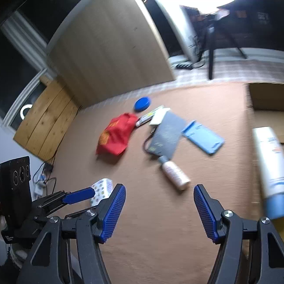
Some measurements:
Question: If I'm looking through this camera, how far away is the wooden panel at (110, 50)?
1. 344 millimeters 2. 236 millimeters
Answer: 1

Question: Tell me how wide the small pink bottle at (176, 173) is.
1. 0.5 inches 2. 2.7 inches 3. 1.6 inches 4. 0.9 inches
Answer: 4

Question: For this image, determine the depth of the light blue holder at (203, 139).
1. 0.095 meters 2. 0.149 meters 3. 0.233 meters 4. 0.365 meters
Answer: 3

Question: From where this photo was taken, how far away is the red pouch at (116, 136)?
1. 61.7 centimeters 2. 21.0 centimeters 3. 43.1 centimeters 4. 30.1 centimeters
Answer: 4

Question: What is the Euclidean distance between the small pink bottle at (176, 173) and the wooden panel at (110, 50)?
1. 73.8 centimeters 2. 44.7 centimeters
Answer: 2

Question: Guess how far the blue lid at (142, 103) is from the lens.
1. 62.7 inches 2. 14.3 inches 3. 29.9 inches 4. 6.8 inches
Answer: 2

